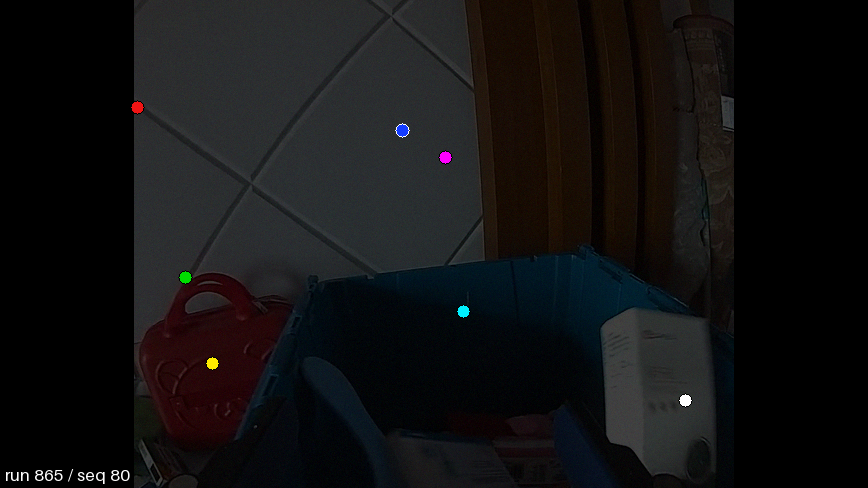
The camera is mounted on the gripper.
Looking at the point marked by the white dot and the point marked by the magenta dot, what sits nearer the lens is the point marked by the white dot.
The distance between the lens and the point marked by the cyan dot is 22.1 inches.
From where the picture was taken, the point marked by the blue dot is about 29.7 inches away.
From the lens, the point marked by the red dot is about 22.2 inches away.
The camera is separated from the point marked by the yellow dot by 21.3 inches.
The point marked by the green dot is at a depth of 25.8 inches.
